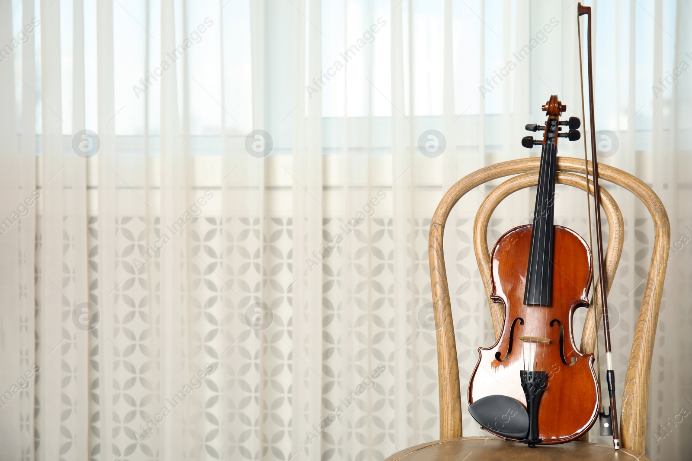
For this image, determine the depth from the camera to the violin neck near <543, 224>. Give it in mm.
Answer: 1054 millimetres
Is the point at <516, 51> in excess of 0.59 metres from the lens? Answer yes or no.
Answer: yes
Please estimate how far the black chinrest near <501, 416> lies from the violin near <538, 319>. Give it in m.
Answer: 0.172 metres
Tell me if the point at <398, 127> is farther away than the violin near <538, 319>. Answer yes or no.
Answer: yes
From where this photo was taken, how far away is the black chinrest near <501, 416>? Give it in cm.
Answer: 100.1 centimetres
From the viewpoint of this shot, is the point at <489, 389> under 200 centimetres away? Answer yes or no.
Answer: yes
